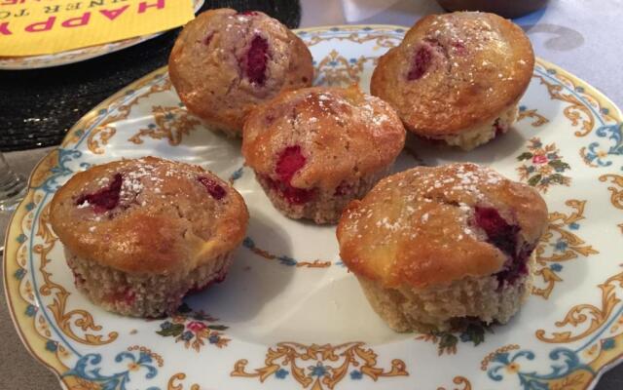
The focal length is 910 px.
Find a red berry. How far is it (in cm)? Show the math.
Pixel: (103, 196)
Edges: (76, 205), (123, 180)
Span in the image = sqrt((123 - 76)^2 + (205 - 180)^2) = 53 px
True span: about 2.0 cm
Depth = focal length * true span / span in the image = 910 * 2.0 / 53 = 34.3 cm
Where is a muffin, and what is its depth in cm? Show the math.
Pixel: (444, 246)
Edges: (343, 257), (541, 234)
Span in the image = sqrt((541 - 343)^2 + (257 - 234)^2) = 199 px
True span: about 6.9 cm
Depth = focal length * true span / span in the image = 910 * 6.9 / 199 = 31.6 cm
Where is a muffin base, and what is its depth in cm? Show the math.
Pixel: (447, 301)
Edges: (373, 307), (527, 295)
Span in the image = sqrt((527 - 373)^2 + (307 - 295)^2) = 154 px
True span: about 5.3 cm
Depth = focal length * true span / span in the image = 910 * 5.3 / 154 = 31.3 cm
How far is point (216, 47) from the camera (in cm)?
41.8
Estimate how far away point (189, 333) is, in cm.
32.8
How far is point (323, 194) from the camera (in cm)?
37.5
